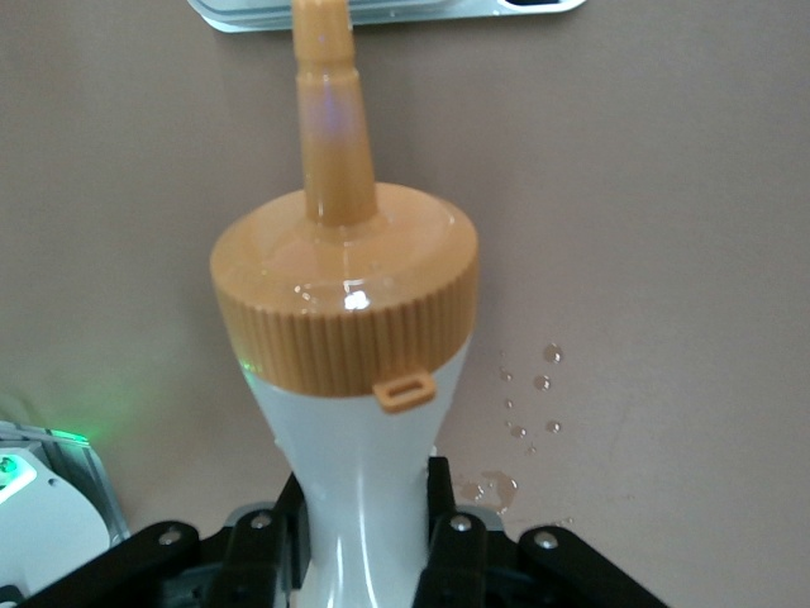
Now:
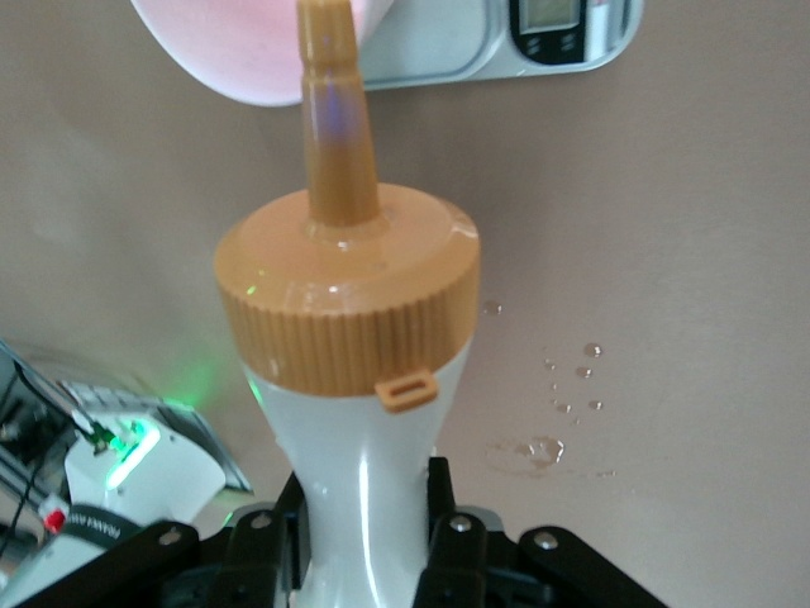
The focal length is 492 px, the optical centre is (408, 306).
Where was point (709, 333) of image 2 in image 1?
[672, 332]
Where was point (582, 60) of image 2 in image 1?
[556, 1]
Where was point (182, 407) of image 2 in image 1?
[74, 442]
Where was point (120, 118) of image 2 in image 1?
[69, 65]
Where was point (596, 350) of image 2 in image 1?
[556, 354]
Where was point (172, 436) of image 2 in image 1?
[53, 479]
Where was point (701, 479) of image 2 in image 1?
[666, 525]
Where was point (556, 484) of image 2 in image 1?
hidden
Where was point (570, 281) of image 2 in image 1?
[531, 268]
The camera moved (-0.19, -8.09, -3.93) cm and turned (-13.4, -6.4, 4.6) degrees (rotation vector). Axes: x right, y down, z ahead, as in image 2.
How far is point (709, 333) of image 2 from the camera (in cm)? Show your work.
In image 1: (672, 332)
Lens distortion: small
Corrected for the turn = (672, 332) rotated by (13.4, 6.4, -4.6) degrees = (751, 188)
Shift in y = 188 - 333 = -145 px
Pixels from centre = 188 - 306 = -118 px
Depth = (focal length · move down - pixels from centre · move ahead) / shift = (492 · (-8.09) - (-118) · (-3.93)) / (-145) = (-3980.28 - 463.74) / (-145) = -4444.02 / (-145) = 30.6 cm
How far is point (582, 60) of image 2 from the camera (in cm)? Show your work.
In image 1: (556, 1)
Lens distortion: small
Corrected for the turn = (556, 1) rotated by (13.4, 6.4, -4.6) degrees = (621, -227)
Shift in y = -227 - 60 = -287 px
Pixels from centre = -227 - 306 = -533 px
Depth = (focal length · move down - pixels from centre · move ahead) / shift = (492 · (-8.09) - (-533) · (-3.93)) / (-287) = (-3980.28 - 2094.69) / (-287) = -6074.97 / (-287) = 21.2 cm
